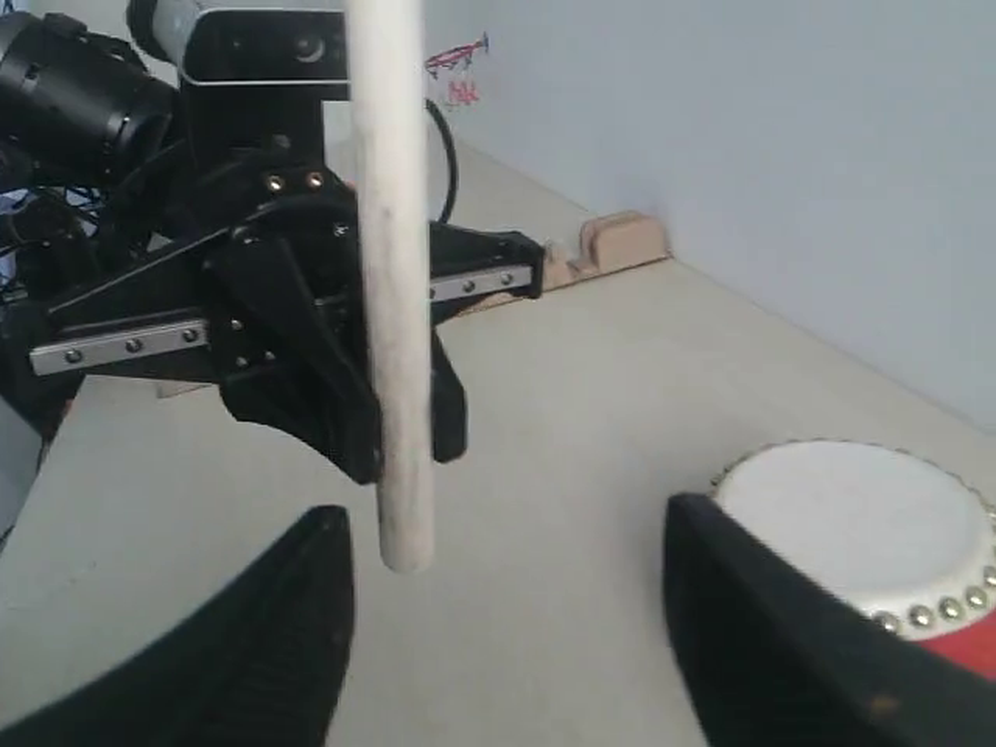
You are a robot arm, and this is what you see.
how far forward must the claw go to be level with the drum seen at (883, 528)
Around 16.7 cm
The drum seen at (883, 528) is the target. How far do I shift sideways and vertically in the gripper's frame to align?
Right 15.8 cm; down 10.7 cm
